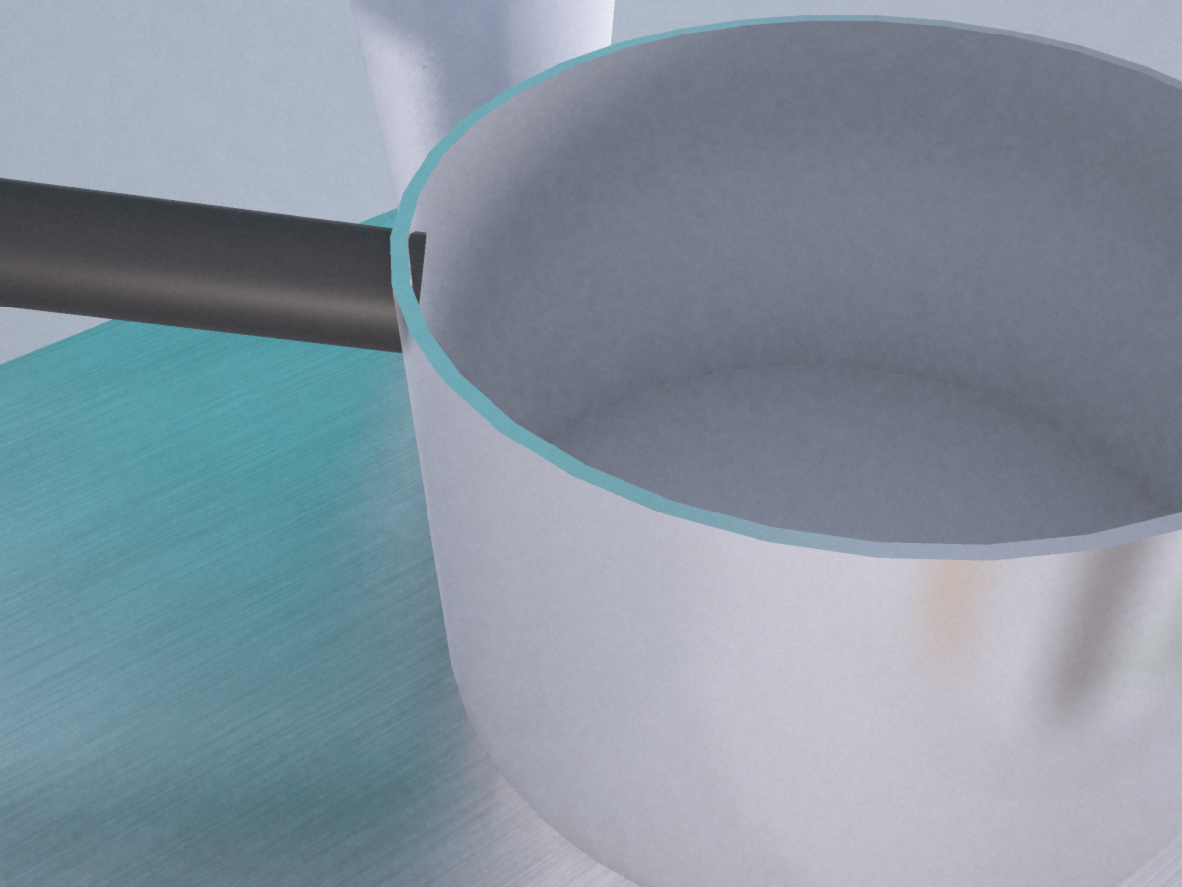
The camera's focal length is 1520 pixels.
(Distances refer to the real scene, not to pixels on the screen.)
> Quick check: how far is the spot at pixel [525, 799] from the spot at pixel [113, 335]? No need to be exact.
About 192 mm.
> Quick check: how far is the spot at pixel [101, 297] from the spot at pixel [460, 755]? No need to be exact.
About 110 mm.
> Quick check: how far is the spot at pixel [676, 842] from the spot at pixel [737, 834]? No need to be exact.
About 13 mm.
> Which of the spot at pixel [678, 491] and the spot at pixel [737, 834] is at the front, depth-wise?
The spot at pixel [737, 834], by the look of it.
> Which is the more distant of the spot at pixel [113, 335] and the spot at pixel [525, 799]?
The spot at pixel [113, 335] is more distant.
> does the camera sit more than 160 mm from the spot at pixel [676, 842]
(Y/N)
Y
